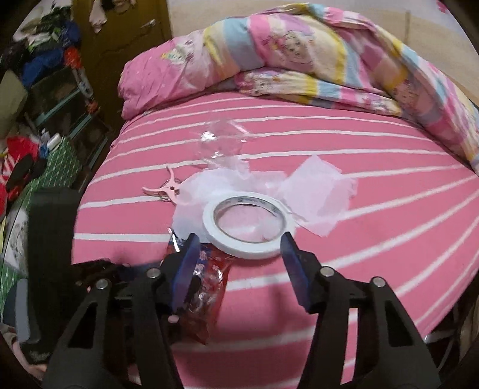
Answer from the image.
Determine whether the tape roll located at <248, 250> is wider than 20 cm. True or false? False.
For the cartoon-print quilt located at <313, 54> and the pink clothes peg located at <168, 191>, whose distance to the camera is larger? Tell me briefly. The cartoon-print quilt is more distant.
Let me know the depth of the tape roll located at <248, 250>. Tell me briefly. The depth is 17.4 cm.
